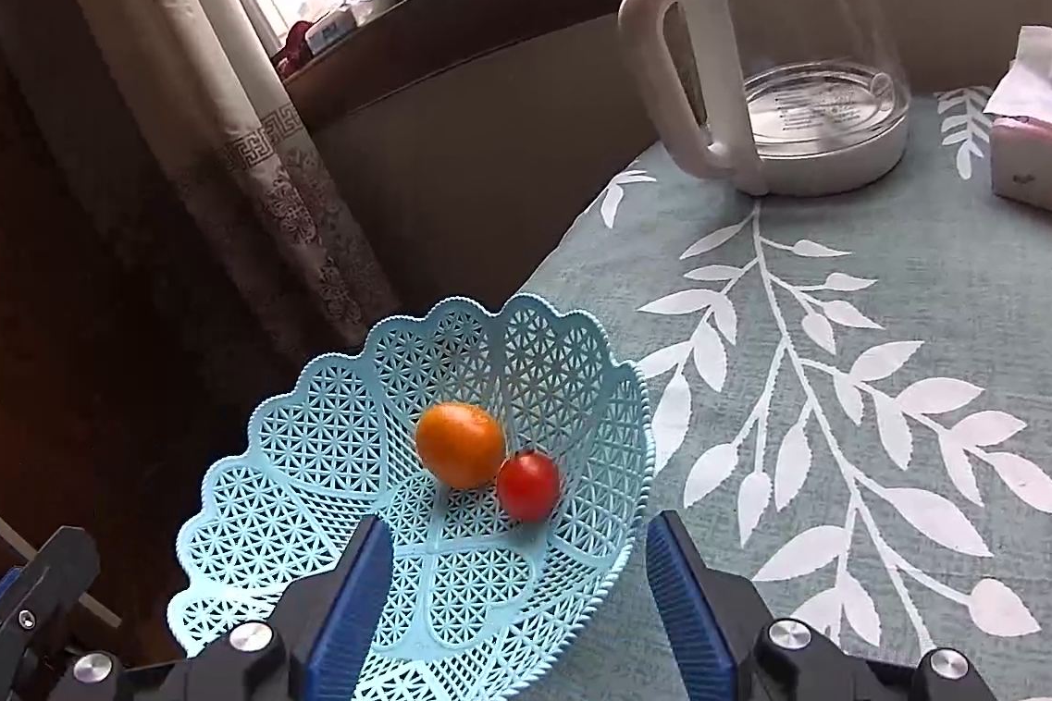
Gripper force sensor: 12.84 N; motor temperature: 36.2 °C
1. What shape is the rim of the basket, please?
Rounded with scalloped edges
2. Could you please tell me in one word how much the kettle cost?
Unknown
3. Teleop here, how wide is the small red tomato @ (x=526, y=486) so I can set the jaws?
1.0 inches.
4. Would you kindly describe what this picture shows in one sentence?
A gripper reaches towards a light blue lattice basket holding a small orange fruit and a small red one, on a leaf-patterned tablecloth with a glass kettle and a tissue box nearby.
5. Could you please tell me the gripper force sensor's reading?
12.84 N
